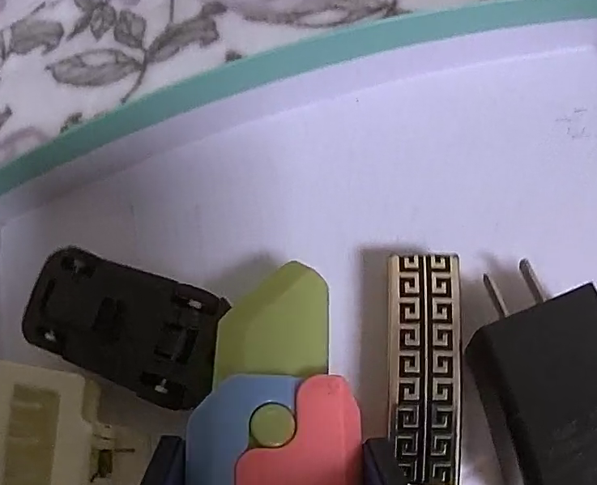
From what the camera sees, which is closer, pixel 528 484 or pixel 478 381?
pixel 528 484

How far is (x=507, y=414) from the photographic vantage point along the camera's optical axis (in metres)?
0.106

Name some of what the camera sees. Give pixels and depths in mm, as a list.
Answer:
- black toy car [121, 336]: 133 mm
- black-and-gold patterned bar [425, 372]: 123 mm

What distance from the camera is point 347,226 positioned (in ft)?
0.525

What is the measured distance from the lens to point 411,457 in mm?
115

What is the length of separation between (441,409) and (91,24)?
0.804ft

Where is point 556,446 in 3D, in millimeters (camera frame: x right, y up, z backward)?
(61, -45, -98)

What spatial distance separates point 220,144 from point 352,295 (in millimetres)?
75

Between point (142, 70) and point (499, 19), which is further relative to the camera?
point (142, 70)

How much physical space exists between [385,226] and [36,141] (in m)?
0.162

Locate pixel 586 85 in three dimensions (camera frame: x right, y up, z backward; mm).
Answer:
(113, 66, -167)

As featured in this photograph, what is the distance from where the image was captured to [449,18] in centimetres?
15.7

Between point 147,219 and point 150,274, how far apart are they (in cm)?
4.1

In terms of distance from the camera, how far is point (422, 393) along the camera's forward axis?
0.121 m

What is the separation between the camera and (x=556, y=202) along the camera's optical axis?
0.151 m

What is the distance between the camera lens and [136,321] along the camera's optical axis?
134mm

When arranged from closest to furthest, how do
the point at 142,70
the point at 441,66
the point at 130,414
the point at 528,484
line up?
the point at 528,484 → the point at 130,414 → the point at 441,66 → the point at 142,70

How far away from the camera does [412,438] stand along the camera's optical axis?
11.7 centimetres
